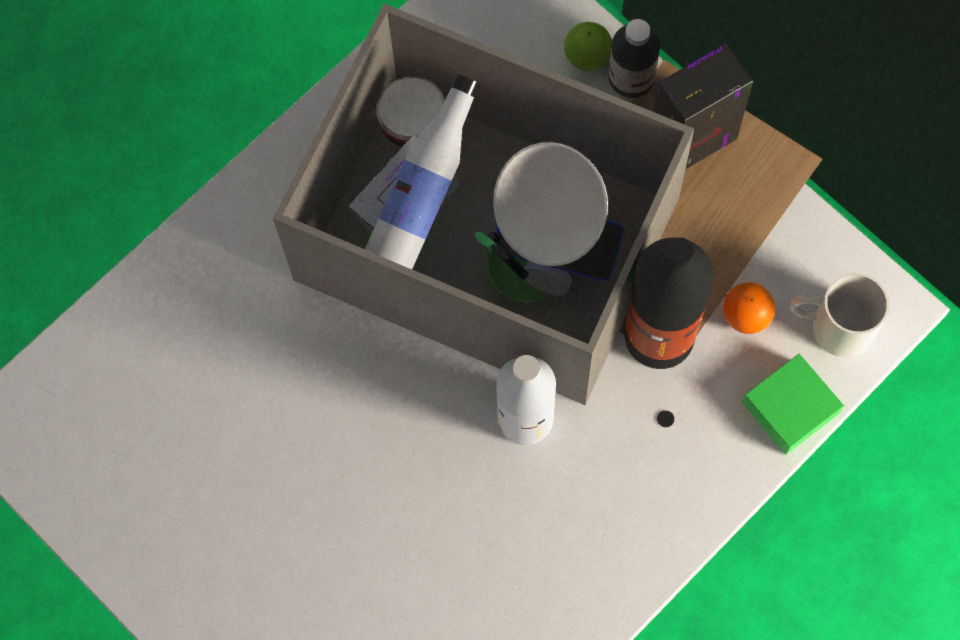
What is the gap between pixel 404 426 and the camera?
237.6 cm

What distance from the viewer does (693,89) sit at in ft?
7.59

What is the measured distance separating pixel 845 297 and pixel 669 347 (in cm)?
25.6

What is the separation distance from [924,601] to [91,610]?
1.31m

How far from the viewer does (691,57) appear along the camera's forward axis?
3.26m

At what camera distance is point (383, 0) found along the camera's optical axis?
3.37 metres

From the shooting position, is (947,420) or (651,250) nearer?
(651,250)

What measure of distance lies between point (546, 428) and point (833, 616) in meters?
0.90

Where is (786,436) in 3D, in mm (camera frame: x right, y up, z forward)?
(369, -140, 2326)

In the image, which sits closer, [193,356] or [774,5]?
[193,356]

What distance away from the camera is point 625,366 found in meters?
2.40

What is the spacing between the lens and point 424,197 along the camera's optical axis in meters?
2.23

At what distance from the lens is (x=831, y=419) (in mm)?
2365

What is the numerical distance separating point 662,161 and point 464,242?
0.901ft

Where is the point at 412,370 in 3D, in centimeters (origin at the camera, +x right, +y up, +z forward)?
(-8.4, -6.3, 239.8)

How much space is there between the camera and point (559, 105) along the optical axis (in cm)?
233.7

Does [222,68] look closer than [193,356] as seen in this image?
No
